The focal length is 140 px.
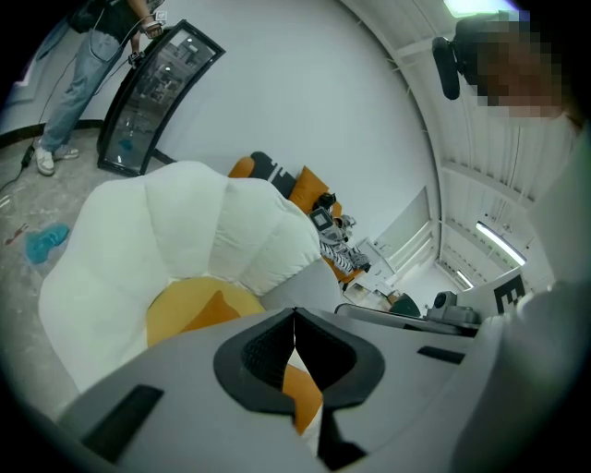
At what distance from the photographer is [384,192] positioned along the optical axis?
1.860 meters

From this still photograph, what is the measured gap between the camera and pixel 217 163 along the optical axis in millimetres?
1192

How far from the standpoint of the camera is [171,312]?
0.249 m

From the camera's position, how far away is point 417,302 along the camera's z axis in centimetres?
370.7

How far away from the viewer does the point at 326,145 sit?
1335 millimetres

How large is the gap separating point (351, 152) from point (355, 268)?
1.375 m

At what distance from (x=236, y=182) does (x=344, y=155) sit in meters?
1.484

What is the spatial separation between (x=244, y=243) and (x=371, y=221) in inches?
86.71

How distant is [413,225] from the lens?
2.598 metres

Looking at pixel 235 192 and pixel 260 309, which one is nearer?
pixel 235 192

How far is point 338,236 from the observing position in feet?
4.105

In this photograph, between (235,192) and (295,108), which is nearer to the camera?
(235,192)

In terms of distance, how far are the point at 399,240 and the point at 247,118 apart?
3.486 m

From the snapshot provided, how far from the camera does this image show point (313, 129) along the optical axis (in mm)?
1220

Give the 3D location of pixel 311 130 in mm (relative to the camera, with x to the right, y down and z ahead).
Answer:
(178, -1103, 1221)

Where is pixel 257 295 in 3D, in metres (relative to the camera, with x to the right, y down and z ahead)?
(-0.143, 0.221, 0.511)

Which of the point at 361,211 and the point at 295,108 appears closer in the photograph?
the point at 295,108

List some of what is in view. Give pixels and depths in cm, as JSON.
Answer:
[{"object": "cushion", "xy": [208, 309], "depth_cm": 25.7}]
